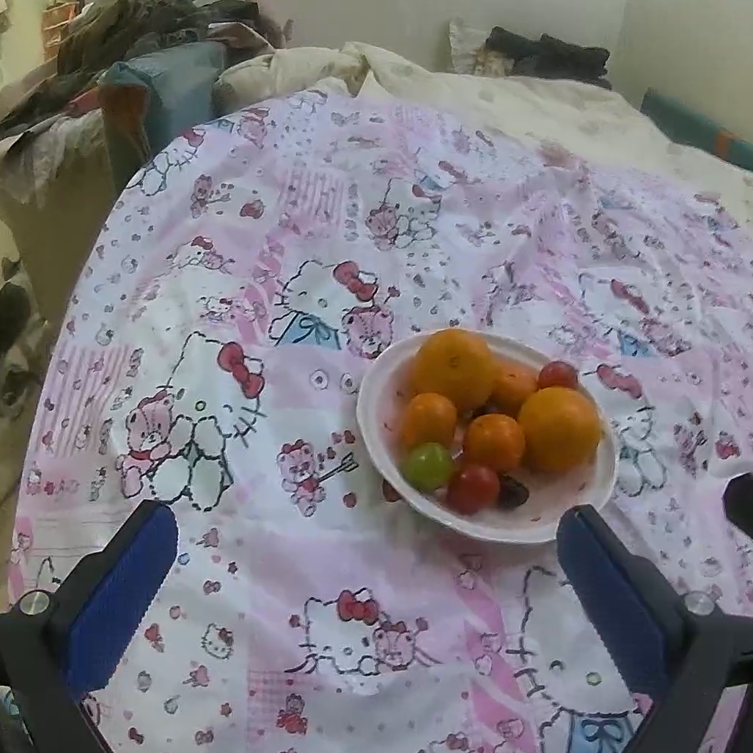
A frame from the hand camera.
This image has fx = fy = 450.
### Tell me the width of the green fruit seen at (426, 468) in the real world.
Approximately 3.0 centimeters.

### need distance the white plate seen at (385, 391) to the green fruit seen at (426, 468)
Approximately 7.9 centimeters.

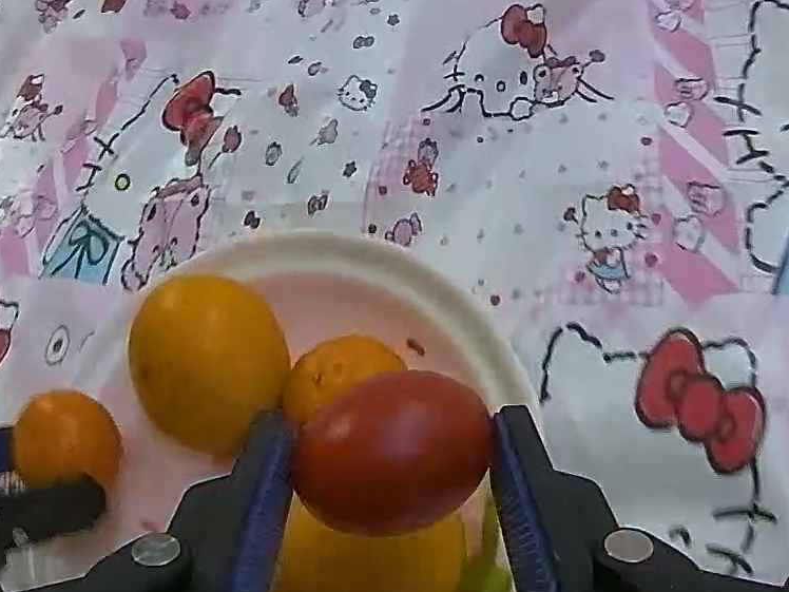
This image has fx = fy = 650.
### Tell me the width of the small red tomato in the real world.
Approximately 3.7 centimeters.

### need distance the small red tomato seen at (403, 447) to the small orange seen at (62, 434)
Approximately 14.2 centimeters.

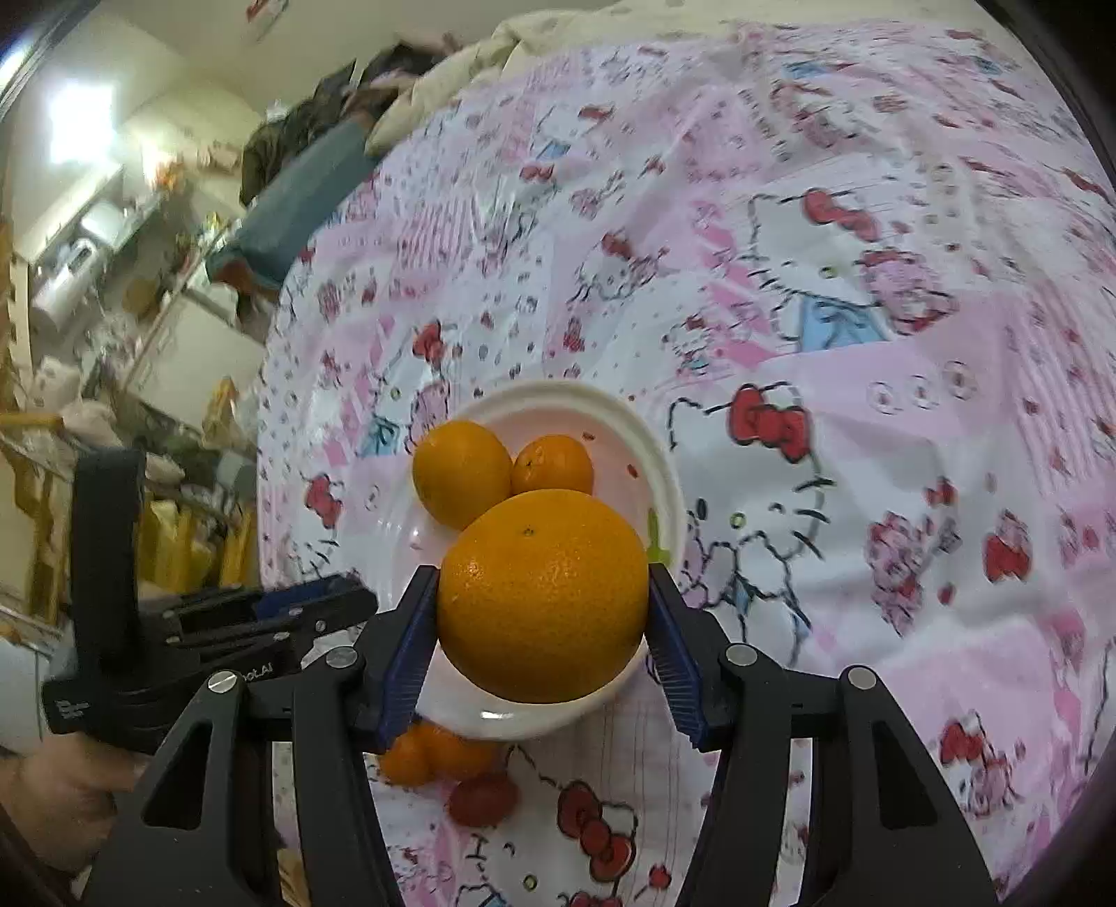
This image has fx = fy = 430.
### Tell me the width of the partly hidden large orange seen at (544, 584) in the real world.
Approximately 5.2 centimeters.

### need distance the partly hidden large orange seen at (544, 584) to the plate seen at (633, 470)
Approximately 12.3 centimeters.

